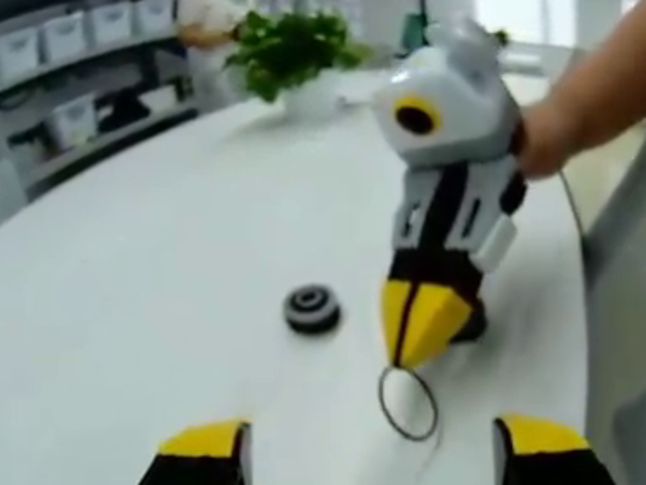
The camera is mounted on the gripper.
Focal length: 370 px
[request] Is it the case that the wheel located at (310, 307) is closer to the camera than the surface at (385, 437)?
[reply] No.
[request] Which sits closer to the camera, the surface at (213, 324) or the surface at (522, 326), in this frame?
[reply] The surface at (522, 326).
[request] depth from camera for the surface at (385, 430)
[reply] 19.0 cm.
[request] Find the distance between the surface at (122, 236) and the camera.
[reply] 47.6 cm.
[request] What's the camera depth reading for the surface at (61, 245)?
[reply] 49.6 cm.
[request] How far apart, point to point, are the surface at (522, 326) and the wheel located at (310, 307)?
[reply] 15.7 cm.
